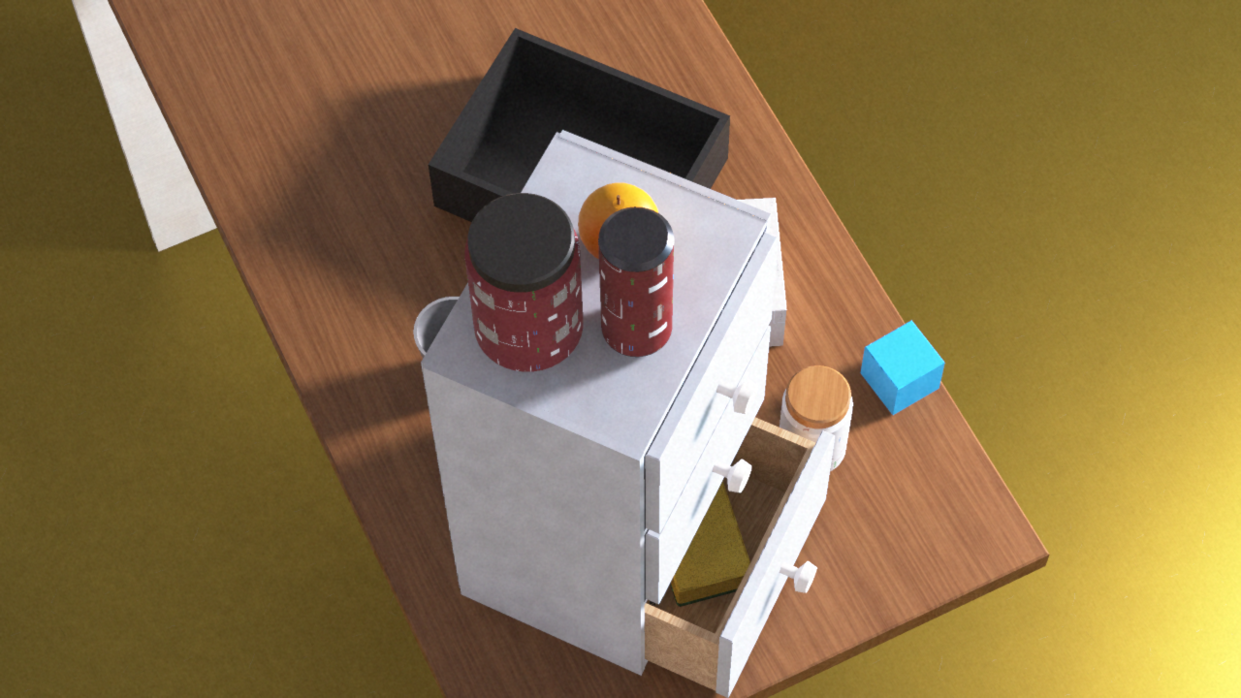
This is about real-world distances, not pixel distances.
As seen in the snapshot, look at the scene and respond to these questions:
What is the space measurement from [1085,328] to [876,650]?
1.834 feet

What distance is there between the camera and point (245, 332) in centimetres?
338.6

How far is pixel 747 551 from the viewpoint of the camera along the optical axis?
87.53 inches

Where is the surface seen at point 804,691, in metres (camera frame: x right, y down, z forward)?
(0.232, 0.433, 3.130)

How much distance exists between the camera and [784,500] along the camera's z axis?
213.2 cm

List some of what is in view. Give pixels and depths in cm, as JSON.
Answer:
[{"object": "jar", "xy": [818, 407], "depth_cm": 218.0}, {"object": "cube", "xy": [902, 367], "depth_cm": 226.2}]

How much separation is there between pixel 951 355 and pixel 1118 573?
37.6cm

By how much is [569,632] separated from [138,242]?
1485 mm

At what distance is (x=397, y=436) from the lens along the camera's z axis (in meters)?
2.293

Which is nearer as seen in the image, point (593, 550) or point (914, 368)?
point (593, 550)

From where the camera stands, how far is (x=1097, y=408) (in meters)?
3.317

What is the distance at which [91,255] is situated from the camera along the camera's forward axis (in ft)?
11.307

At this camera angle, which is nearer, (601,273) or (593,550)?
(601,273)

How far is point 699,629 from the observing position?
6.810 ft

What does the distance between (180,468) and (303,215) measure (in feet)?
3.170

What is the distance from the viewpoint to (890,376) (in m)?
2.258

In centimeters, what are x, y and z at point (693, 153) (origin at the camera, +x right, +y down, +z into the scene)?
(7.2, -19.2, 243.4)
